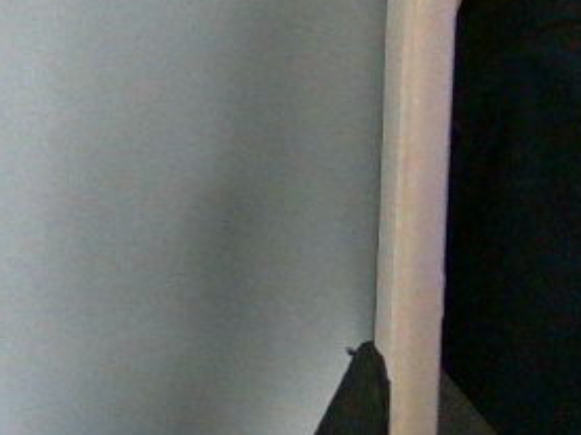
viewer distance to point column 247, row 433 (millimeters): 276
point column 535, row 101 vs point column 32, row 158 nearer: point column 535, row 101
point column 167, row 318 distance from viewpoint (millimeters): 278
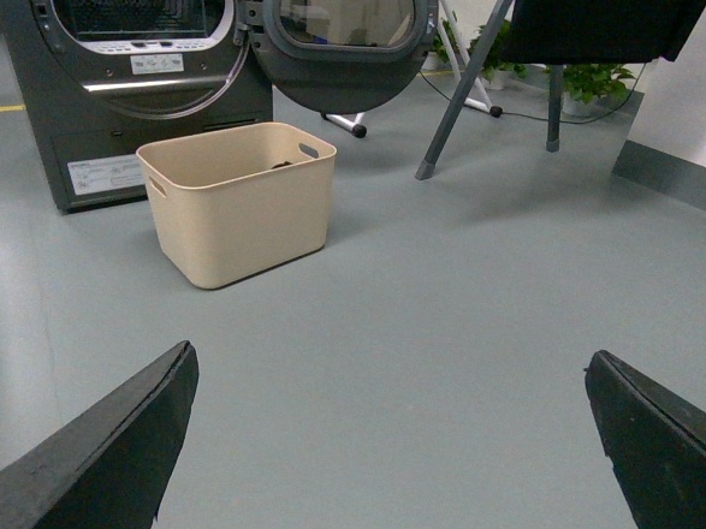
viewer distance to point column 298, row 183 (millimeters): 1022
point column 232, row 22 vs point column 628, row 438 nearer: point column 628, row 438
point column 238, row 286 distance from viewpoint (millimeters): 1004
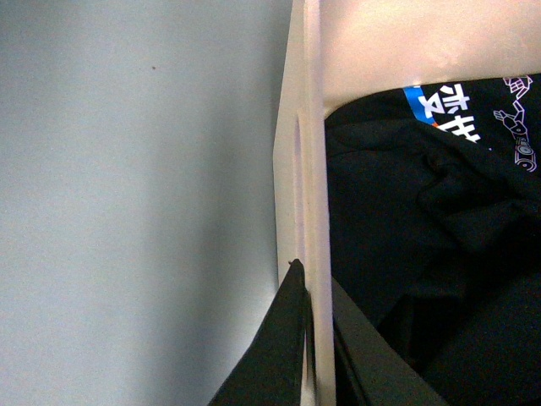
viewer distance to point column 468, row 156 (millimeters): 243
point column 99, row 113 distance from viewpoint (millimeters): 295
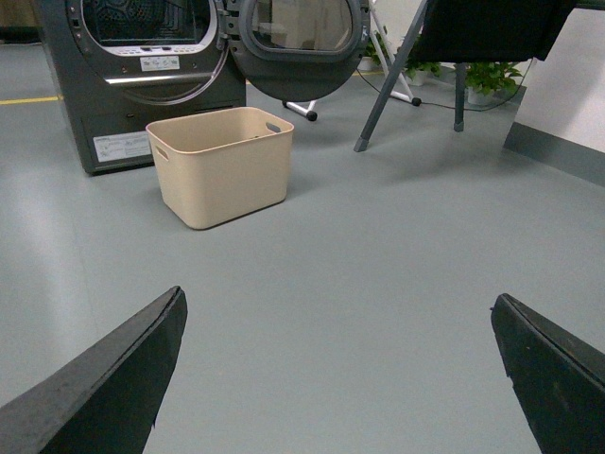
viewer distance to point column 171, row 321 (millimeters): 90
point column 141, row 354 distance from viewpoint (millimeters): 77
